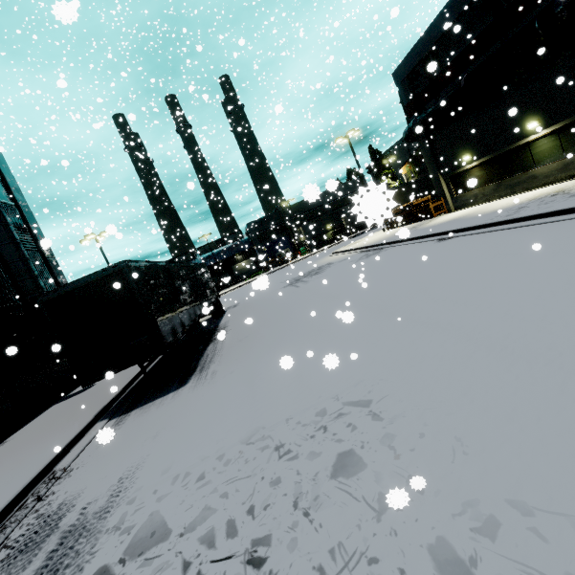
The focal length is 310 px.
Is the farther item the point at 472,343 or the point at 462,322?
the point at 462,322

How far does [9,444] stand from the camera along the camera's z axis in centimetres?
993

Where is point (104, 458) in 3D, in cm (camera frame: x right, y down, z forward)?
(-383, 358, 636)

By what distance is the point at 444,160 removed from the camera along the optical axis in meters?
21.7

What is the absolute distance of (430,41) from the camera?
726 inches

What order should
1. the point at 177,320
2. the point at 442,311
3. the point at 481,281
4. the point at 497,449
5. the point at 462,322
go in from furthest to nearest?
the point at 177,320
the point at 481,281
the point at 442,311
the point at 462,322
the point at 497,449

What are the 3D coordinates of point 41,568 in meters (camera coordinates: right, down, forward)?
(-3.13, 3.58, 3.86)

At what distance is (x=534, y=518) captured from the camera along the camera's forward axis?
2.24 meters

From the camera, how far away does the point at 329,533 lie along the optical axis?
2.75 meters

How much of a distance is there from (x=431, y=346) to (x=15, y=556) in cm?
699

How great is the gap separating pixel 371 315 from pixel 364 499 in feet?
18.2

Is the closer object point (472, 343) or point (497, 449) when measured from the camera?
point (497, 449)

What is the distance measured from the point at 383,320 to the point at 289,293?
1143 centimetres

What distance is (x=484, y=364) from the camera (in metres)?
4.15

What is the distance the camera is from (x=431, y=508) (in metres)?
2.59

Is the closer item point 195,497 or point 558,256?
point 195,497

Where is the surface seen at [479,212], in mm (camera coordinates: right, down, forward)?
(9946, -3860, 15994)

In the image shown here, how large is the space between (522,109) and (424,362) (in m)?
17.6

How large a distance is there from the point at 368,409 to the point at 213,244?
68479 millimetres

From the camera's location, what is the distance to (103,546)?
379cm

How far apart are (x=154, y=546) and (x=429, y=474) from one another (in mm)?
3116

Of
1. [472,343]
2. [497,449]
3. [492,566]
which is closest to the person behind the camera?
[492,566]

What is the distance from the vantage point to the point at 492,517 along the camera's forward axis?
7.71ft
